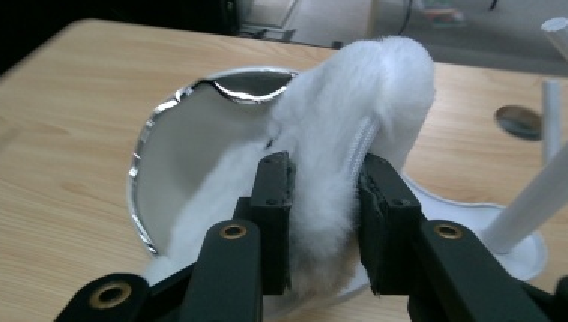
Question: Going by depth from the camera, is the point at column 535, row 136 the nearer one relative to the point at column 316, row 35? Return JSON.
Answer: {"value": true}

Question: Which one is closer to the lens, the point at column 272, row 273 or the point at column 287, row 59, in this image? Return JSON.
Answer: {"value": "point at column 272, row 273"}

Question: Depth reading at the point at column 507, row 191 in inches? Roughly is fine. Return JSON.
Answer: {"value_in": 10}

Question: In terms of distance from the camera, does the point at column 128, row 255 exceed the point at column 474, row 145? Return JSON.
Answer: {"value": false}

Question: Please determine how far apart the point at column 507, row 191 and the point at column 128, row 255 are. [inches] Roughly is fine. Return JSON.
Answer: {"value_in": 12}

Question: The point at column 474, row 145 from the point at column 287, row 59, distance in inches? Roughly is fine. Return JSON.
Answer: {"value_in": 9}

